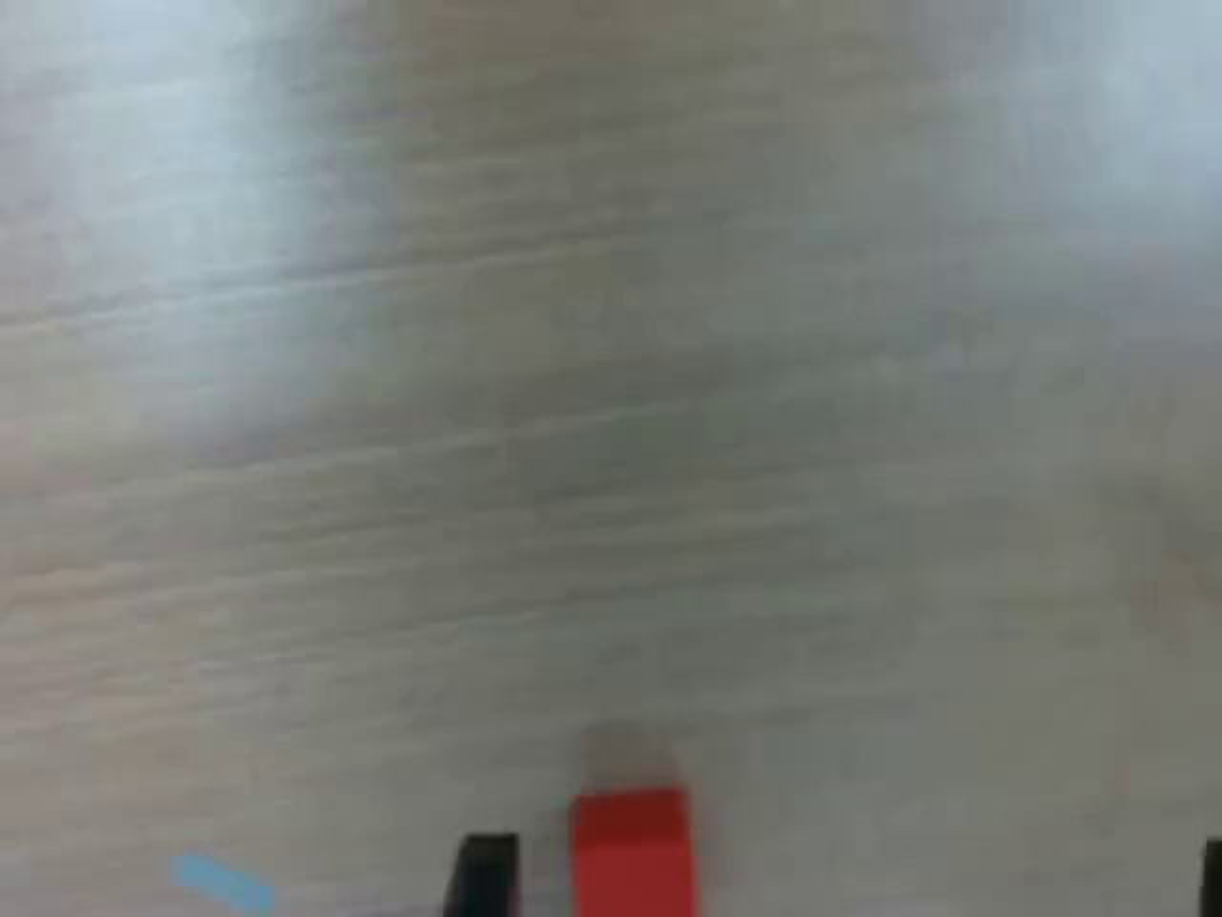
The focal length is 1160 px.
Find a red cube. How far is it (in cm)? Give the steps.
Position in the image: (631, 853)
Edges: (569, 850), (694, 850)
Size in the image = 694 - 569 = 125 px
Actual size ≈ 2.5 cm
Distance = focal length * actual size / size in the image = 1160 * 2.5 / 125 = 23.2 cm
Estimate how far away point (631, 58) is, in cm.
24.5
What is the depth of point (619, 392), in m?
0.254
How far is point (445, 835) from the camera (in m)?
0.265
